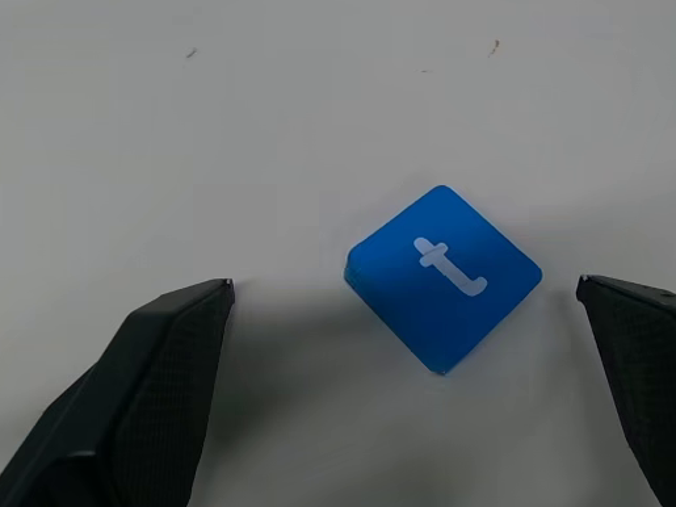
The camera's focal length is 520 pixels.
depth to pixel column 637, row 338 = 8 centimetres.
depth to pixel column 219, row 300 = 10 centimetres.
depth to pixel column 529, row 351 = 11 centimetres.
depth to pixel column 449, row 290 = 11 centimetres.
